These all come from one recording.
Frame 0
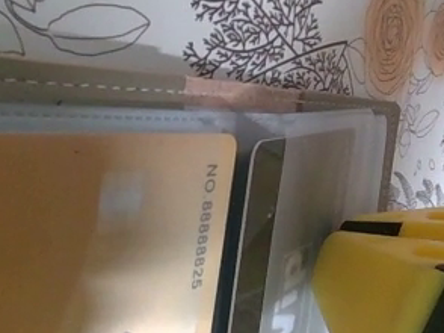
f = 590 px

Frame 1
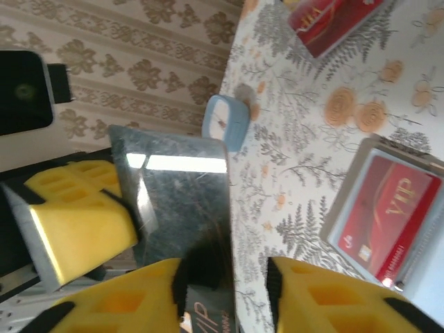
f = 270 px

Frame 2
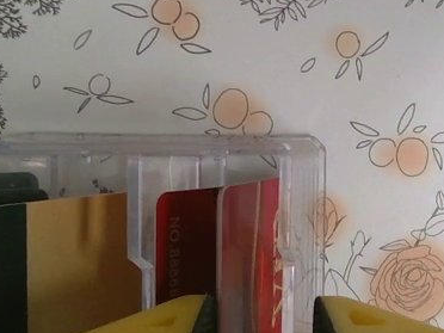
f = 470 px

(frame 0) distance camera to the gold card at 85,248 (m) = 0.093
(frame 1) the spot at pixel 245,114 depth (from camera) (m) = 0.444
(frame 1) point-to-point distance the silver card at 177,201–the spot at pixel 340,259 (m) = 0.215
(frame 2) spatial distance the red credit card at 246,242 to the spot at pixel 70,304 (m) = 0.042
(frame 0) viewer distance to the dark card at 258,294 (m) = 0.130
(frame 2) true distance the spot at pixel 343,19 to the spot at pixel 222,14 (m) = 0.039
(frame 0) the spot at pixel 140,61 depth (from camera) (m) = 0.106
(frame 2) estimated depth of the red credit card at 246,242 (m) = 0.100
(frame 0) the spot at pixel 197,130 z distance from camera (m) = 0.108
